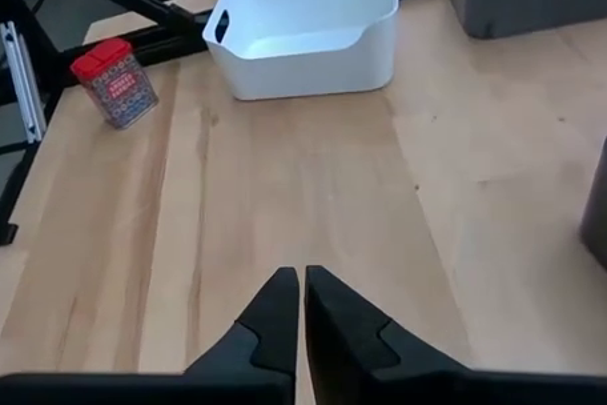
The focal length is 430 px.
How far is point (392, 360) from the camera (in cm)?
6.1
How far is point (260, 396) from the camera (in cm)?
3.5
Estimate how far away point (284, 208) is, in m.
0.383
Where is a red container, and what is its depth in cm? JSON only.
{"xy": [109, 72], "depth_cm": 47.9}
